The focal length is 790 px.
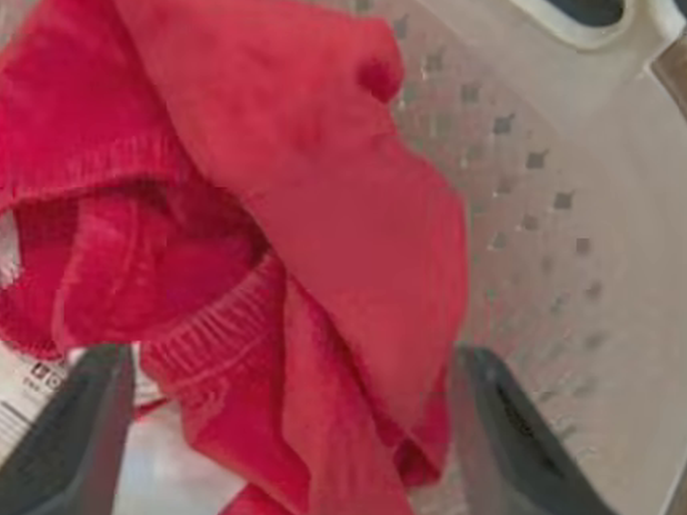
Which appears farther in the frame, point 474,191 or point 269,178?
point 474,191

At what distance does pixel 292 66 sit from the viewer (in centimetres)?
20.1

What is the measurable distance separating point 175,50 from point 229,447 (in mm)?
104

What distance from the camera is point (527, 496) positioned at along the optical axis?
81mm

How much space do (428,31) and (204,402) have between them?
0.380 ft

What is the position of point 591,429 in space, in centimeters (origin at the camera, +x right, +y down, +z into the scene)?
(6.7, 4.7, 21.7)

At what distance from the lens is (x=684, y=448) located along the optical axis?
0.185m

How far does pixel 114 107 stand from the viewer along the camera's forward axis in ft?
0.708

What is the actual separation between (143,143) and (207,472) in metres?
0.093

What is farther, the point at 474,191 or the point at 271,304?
the point at 474,191

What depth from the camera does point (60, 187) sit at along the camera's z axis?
0.213 m

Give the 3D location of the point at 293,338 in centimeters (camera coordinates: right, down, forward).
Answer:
(-1.3, 2.1, 19.9)

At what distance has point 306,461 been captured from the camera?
19.8 cm

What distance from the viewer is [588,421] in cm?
21.9

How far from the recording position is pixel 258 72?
0.656 feet

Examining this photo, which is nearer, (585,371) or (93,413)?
(93,413)

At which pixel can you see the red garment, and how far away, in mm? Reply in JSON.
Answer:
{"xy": [237, 256], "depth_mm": 214}

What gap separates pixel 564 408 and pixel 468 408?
0.142 meters
